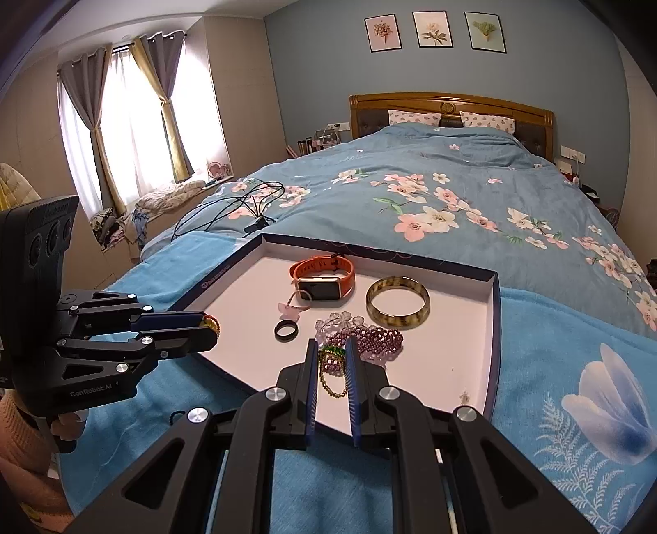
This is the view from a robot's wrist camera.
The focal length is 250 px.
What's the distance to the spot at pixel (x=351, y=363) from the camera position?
0.3 ft

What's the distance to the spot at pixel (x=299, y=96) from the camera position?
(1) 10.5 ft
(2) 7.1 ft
2

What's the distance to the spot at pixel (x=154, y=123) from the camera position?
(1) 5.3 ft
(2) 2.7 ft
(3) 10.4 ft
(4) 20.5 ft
1

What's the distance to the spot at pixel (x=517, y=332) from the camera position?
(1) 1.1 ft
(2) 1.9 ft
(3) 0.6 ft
3

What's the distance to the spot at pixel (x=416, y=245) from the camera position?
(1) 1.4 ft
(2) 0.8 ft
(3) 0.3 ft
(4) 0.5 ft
1

